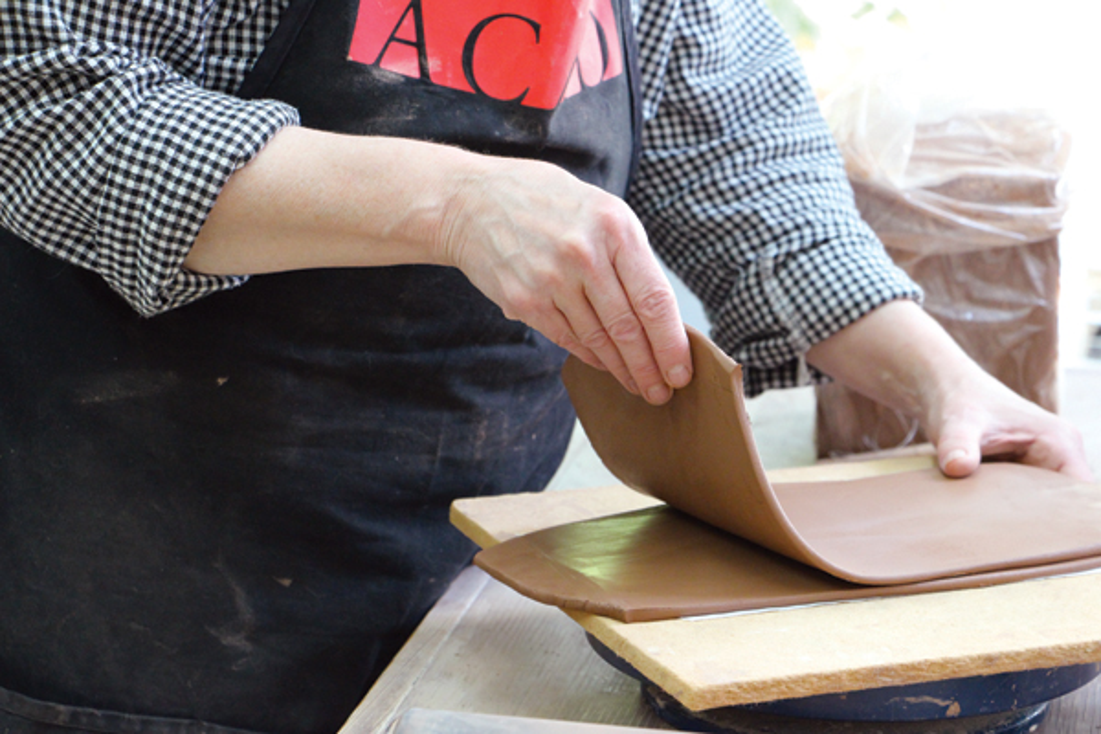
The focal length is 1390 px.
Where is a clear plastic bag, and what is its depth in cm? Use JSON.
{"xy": [956, 237], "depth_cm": 122.3}
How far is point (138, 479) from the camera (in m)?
0.850
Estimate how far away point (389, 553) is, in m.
0.883
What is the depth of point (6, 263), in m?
0.860
